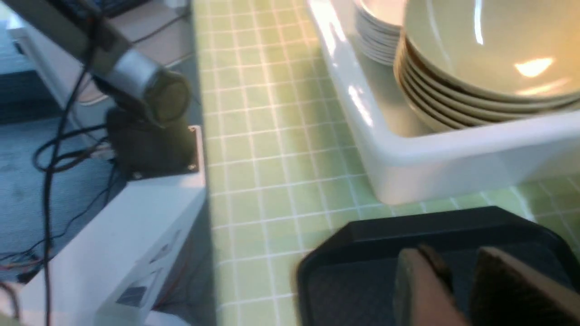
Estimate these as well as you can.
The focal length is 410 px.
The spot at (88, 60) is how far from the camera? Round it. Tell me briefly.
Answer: The spot at (88, 60) is at a depth of 16 in.
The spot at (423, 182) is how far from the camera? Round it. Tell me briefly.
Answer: The spot at (423, 182) is at a depth of 18 in.
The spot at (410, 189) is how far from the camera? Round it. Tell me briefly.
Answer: The spot at (410, 189) is at a depth of 19 in.
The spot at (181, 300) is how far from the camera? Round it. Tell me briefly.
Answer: The spot at (181, 300) is at a depth of 47 in.
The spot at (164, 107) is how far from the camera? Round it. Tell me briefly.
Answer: The spot at (164, 107) is at a depth of 18 in.
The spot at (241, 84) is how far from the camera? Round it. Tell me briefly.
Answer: The spot at (241, 84) is at a depth of 26 in.
